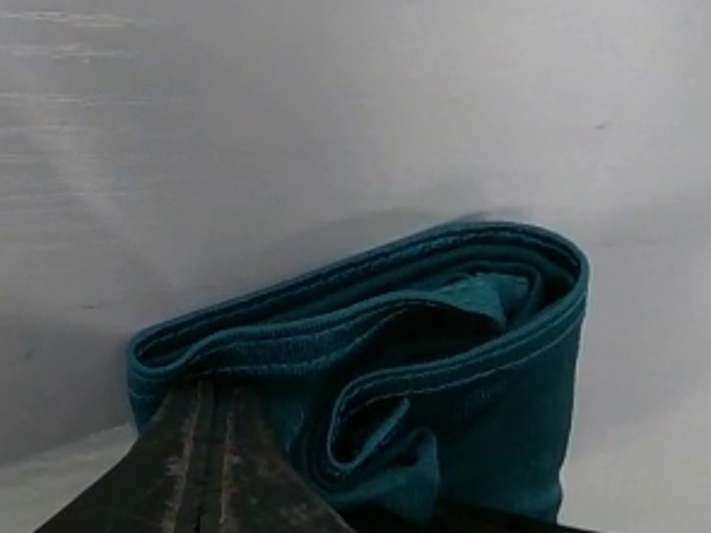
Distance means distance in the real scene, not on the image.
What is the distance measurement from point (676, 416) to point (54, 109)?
17.5cm

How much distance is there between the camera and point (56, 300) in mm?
130

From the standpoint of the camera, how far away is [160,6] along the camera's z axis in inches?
4.76

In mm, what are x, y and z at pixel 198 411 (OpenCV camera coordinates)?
(-21, 20, 125)

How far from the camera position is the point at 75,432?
142 mm

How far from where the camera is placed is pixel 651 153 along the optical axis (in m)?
0.187

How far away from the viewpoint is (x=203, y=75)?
0.421ft

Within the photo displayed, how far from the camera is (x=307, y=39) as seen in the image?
13.5 cm

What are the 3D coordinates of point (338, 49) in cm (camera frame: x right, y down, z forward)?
(-0.3, -3.1, 13.8)

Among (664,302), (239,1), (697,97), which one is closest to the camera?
(239,1)

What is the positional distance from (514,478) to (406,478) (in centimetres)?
2.9

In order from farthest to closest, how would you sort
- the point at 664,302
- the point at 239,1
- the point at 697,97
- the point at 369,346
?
the point at 664,302
the point at 697,97
the point at 369,346
the point at 239,1

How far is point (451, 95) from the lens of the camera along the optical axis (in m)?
0.154

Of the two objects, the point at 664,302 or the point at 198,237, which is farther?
the point at 664,302

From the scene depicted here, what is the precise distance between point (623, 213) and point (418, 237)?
0.170ft

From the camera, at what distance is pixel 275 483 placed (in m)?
0.099

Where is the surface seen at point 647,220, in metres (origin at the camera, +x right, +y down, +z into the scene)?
(0.058, -0.009, 0.196)

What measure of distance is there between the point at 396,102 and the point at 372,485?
61 mm

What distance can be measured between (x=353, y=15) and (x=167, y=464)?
70 mm

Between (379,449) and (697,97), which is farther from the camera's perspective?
(697,97)

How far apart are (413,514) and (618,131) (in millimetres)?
79

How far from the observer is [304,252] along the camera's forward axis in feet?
0.496

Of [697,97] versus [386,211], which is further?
[697,97]
